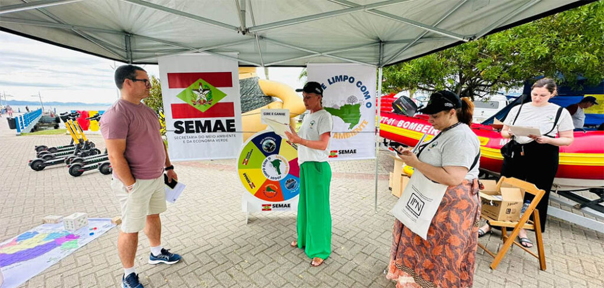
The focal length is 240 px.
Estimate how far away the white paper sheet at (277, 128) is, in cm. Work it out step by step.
Edges: (264, 119), (290, 131)
Real size ≈ 30.4 cm
Apparent size = √((290 − 264)² + (131 − 119)²) = 29 px
Depth = focal length × real size ÷ apparent size = 240 × 30.4 ÷ 29 = 251.6 cm
